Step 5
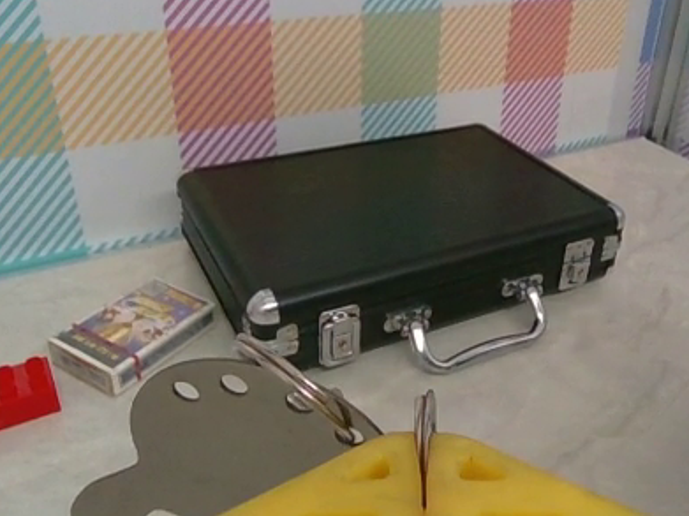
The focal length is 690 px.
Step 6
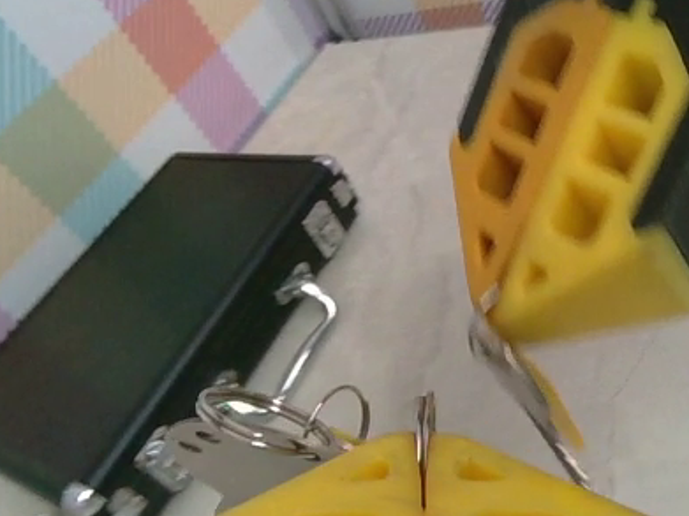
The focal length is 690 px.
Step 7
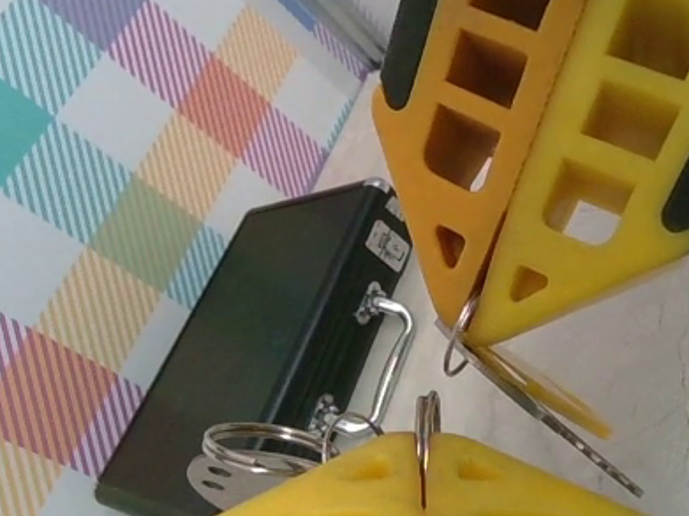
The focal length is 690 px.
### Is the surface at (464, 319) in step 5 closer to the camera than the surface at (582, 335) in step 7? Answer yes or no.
No.

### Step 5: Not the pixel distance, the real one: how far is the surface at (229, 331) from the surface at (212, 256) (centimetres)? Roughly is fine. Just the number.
5

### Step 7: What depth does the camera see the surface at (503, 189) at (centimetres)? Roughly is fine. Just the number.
9

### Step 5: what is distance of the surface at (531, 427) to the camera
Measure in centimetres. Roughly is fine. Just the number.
42

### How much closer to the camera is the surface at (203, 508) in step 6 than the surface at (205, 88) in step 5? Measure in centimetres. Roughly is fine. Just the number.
14

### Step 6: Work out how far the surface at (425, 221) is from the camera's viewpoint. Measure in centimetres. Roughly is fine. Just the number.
54

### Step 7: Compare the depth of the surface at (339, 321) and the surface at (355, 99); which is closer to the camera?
surface at (339, 321)

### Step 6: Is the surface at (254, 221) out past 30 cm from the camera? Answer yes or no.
Yes.

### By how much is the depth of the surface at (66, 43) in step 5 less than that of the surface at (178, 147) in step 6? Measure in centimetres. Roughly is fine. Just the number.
22

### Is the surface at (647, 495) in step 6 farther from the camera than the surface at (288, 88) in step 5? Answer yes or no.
No.

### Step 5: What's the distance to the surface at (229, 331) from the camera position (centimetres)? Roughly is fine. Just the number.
49

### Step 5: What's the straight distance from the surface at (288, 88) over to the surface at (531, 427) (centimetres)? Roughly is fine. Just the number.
37

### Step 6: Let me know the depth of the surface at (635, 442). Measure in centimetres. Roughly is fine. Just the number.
35

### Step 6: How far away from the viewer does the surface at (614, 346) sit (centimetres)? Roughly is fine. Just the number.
39

